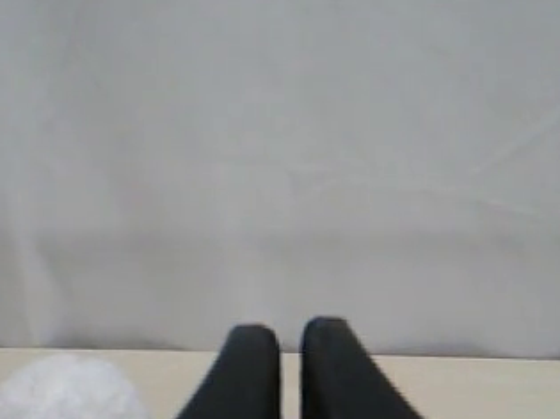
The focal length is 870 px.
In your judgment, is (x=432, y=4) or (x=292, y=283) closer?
(x=432, y=4)

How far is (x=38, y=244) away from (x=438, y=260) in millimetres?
382

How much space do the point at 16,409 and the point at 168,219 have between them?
0.37m

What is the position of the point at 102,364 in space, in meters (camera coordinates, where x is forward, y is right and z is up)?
(0.514, -0.104, -0.091)

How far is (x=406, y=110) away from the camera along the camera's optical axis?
758 mm

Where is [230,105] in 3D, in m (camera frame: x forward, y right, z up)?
(0.772, -0.044, 0.092)

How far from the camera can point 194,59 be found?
0.76 metres

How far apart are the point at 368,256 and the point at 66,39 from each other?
337 mm

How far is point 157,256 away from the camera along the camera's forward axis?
2.767 ft

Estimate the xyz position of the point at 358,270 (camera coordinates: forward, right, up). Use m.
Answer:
(0.829, 0.074, -0.058)

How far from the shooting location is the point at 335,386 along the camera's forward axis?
0.315ft

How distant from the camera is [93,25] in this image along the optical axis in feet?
2.46

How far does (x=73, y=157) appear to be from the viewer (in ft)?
2.64

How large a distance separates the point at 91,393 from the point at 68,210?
375mm

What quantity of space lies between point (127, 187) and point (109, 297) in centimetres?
12.3

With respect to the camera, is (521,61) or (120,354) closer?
(521,61)

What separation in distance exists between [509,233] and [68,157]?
40.8cm

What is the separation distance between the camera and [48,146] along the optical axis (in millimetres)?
802

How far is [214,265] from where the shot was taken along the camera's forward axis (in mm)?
841

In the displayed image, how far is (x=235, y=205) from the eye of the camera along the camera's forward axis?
0.81 m
